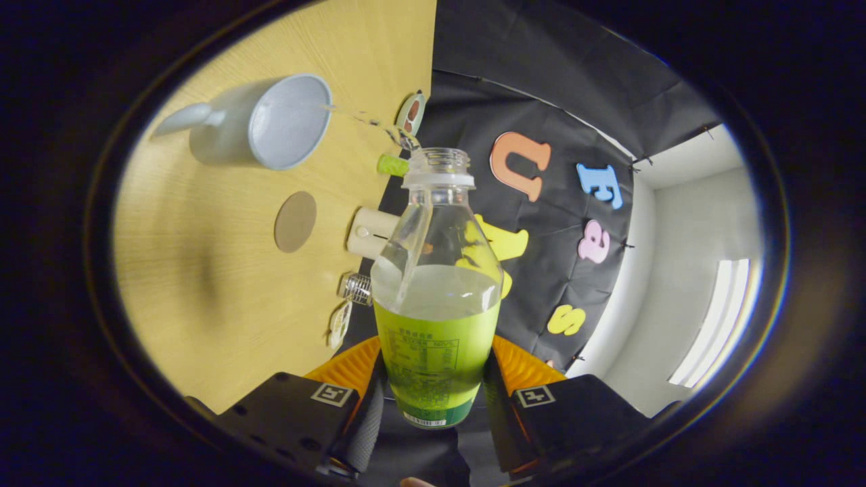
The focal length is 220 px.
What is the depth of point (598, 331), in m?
1.003
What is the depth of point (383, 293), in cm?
9.4
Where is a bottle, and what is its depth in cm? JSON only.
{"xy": [437, 269], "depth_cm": 9.3}
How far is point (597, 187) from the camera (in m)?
0.872
